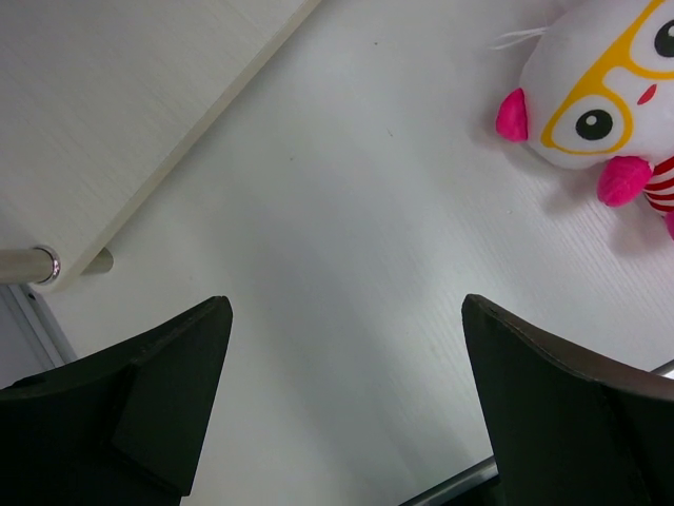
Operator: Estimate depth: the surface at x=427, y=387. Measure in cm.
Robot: 34.4 cm.
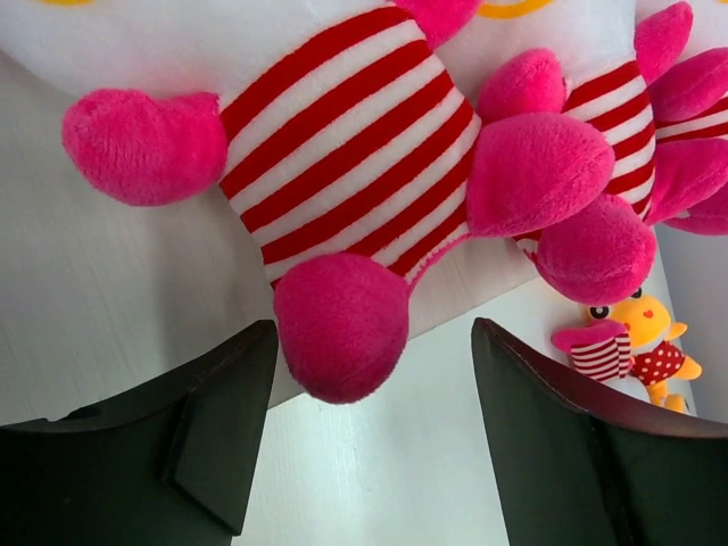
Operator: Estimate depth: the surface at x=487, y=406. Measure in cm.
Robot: 13.0 cm.
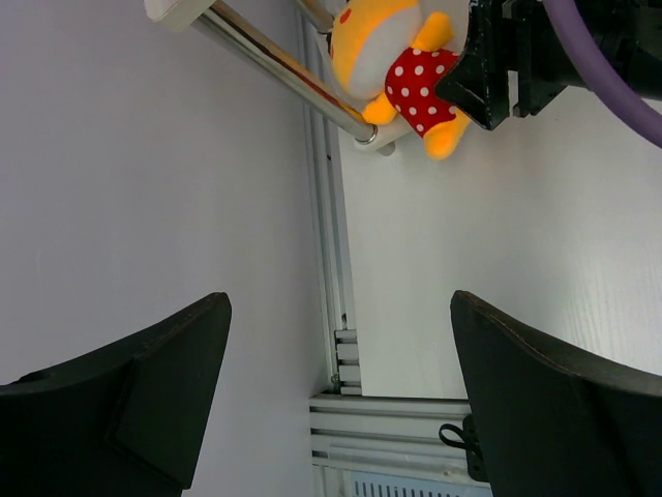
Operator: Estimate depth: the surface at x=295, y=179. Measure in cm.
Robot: 60.4 cm.
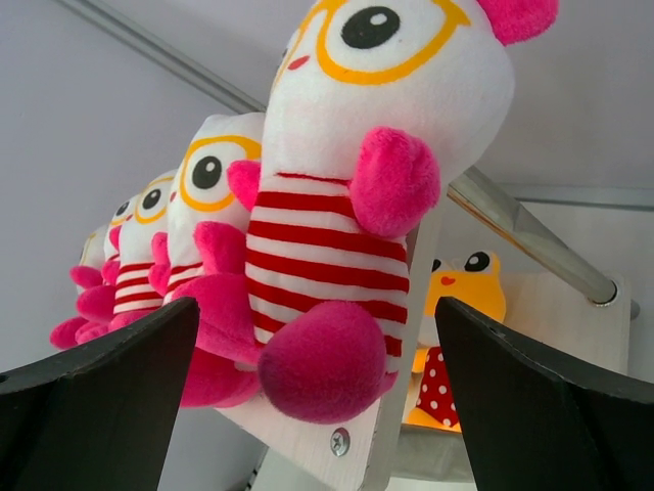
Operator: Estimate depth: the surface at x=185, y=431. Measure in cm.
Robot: 77.5 cm.
